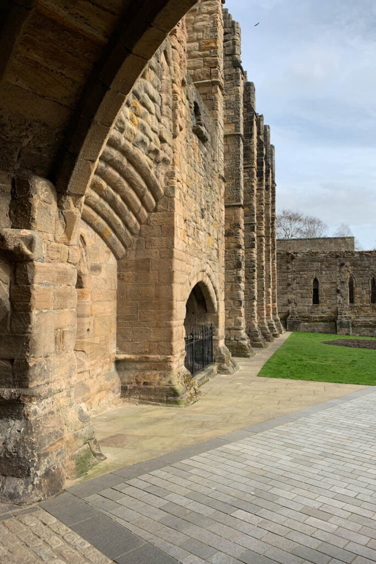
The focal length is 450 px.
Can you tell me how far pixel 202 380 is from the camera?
30.2 feet

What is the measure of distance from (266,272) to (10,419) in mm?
20752

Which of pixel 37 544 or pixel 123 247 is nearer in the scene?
pixel 37 544

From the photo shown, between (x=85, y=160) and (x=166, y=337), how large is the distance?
3.66 m

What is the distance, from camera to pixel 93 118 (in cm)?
379

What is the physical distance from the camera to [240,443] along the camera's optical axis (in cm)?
507

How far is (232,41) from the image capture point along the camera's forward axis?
15.7 metres

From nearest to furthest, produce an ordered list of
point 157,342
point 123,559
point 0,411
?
point 123,559 < point 0,411 < point 157,342

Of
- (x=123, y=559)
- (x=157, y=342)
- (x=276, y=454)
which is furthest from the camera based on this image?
(x=157, y=342)

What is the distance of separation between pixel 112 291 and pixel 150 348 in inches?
42.5

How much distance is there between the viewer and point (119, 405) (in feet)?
22.6

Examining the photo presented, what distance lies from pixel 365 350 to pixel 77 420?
14657mm

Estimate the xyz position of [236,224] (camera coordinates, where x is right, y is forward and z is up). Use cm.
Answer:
(160, 1483, 190)

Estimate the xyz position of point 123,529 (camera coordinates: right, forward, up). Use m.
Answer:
(-0.45, 3.09, -1.70)

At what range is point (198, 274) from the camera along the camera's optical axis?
9133 millimetres

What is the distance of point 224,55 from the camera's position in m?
15.6

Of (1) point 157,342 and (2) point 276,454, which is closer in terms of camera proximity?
(2) point 276,454

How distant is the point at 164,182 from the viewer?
7.11 m

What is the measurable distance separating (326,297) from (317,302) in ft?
2.14

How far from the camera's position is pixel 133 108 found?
582 centimetres

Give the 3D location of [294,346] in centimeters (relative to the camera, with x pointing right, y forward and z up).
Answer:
(424, 1794, -256)

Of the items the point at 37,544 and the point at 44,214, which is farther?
the point at 44,214

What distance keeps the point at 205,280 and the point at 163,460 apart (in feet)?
18.6
